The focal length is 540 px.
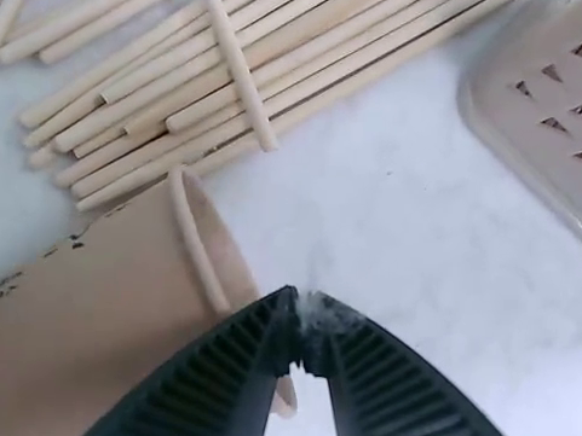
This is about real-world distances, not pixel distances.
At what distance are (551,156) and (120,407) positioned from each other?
162 millimetres

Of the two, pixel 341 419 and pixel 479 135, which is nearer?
pixel 341 419

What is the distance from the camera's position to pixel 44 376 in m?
0.131

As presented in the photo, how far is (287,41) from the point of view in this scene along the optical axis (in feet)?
0.633

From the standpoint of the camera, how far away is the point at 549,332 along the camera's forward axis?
19.8 cm

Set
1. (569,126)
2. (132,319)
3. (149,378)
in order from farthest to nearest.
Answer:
(569,126) → (132,319) → (149,378)

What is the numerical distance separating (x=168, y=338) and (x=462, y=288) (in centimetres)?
11.4

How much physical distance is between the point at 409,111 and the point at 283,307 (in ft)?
0.350

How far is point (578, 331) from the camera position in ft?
0.655

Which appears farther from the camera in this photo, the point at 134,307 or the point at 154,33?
the point at 154,33

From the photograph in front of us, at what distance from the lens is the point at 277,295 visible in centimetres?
13.2

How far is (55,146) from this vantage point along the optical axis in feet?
0.605

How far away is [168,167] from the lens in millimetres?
186

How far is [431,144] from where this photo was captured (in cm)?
20.1

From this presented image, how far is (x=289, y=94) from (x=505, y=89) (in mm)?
75

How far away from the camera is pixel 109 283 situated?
0.132 m

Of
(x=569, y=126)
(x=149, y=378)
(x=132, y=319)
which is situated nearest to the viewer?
(x=149, y=378)

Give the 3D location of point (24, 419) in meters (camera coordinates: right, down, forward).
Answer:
(-0.061, 0.046, 0.131)

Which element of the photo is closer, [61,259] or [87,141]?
[61,259]

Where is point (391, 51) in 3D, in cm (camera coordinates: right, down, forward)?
(3.7, -6.2, 20.2)

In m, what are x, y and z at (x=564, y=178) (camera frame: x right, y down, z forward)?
(0.099, -0.015, 0.191)

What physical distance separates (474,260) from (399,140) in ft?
0.173
